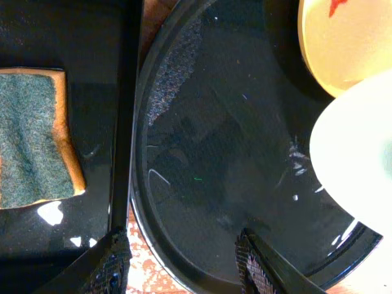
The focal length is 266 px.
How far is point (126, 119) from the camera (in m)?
0.212
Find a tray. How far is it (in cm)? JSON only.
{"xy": [222, 164], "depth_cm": 25.3}
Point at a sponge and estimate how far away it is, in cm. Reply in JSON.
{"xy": [30, 134], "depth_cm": 17.4}
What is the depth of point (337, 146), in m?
0.231
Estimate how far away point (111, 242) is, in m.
0.078
